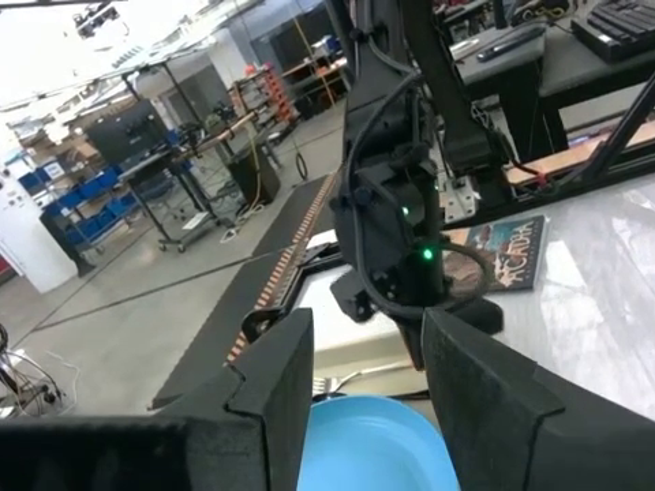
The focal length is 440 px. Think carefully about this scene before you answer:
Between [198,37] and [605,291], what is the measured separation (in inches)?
242.01

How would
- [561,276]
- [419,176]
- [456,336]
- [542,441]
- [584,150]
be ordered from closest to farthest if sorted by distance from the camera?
1. [542,441]
2. [456,336]
3. [419,176]
4. [561,276]
5. [584,150]

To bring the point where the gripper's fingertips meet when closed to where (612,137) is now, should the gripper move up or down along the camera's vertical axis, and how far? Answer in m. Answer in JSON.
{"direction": "up", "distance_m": 0.187}

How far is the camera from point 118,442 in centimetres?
3.5

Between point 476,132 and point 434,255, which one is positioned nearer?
point 434,255

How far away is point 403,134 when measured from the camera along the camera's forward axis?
373 millimetres

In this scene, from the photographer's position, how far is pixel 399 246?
1.196 feet

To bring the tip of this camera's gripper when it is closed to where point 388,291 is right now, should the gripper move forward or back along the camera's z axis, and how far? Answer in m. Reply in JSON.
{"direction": "forward", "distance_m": 0.278}

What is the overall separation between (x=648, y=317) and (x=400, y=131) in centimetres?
35.0

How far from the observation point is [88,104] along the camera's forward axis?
5.574 m

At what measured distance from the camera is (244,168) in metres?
4.801

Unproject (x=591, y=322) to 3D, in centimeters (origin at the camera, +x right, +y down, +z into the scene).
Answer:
(30.3, 8.9, 50.2)

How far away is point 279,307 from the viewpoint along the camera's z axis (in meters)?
0.846

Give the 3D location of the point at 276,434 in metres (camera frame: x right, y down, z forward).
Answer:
(-0.008, 0.028, 0.065)

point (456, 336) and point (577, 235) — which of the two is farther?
point (577, 235)

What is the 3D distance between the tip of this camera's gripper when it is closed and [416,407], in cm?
43.8

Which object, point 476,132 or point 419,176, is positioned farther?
point 476,132

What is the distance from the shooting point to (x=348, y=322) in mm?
741

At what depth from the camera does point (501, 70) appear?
39.09 inches

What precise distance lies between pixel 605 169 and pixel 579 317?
316mm

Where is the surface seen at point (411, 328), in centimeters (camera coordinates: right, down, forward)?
(7.6, 7.5, 39.9)

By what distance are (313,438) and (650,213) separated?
0.548 meters

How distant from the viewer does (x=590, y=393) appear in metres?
0.063

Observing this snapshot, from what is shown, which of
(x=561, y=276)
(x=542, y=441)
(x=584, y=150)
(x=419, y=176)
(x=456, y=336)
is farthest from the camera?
(x=584, y=150)

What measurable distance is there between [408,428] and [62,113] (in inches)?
251.76

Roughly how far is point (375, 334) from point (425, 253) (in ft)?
0.901

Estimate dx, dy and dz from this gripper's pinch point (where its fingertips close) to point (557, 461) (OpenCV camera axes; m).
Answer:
(0.018, 0.006, -0.055)
